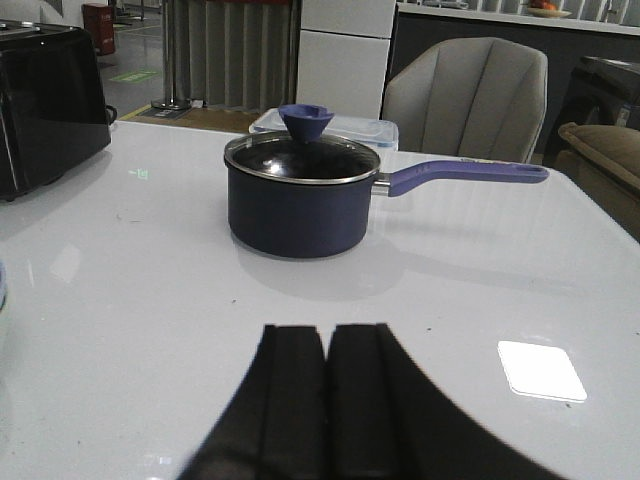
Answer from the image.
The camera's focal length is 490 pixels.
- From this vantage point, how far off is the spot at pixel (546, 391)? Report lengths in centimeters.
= 37.4
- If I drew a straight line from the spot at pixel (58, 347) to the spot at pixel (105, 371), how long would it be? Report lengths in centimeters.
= 4.8
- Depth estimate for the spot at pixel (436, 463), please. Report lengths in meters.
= 0.073
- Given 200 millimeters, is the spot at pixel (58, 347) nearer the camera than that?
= No.
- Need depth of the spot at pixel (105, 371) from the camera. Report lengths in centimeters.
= 35.2
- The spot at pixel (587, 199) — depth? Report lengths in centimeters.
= 76.7
